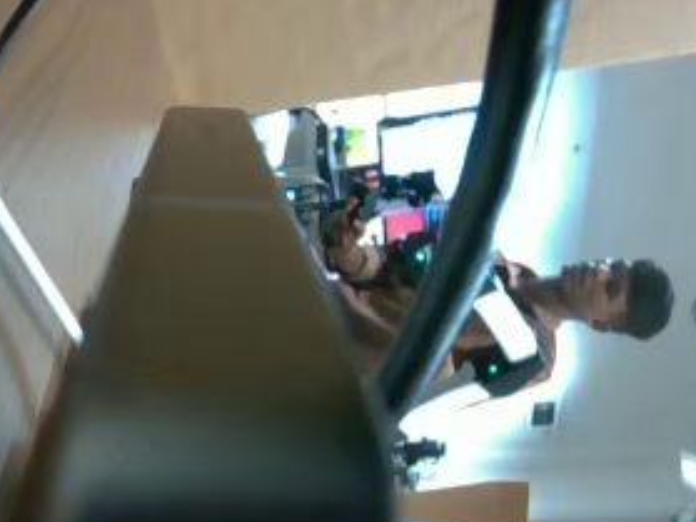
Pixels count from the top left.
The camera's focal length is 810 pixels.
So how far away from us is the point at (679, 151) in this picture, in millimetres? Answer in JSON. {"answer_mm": 3722}
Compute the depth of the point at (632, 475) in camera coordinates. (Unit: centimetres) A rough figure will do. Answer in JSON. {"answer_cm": 437}
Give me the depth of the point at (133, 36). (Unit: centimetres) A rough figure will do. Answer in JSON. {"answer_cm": 67}
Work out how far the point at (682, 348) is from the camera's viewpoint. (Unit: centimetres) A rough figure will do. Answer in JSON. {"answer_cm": 418}
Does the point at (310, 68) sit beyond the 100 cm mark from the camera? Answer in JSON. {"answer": false}
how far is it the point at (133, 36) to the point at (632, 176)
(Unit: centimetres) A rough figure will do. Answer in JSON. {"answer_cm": 340}
